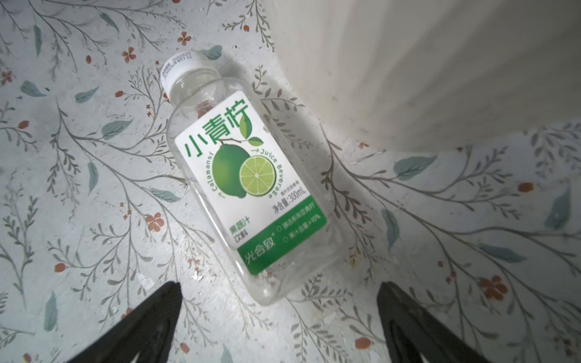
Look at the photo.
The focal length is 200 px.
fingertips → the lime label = 5.2 centimeters
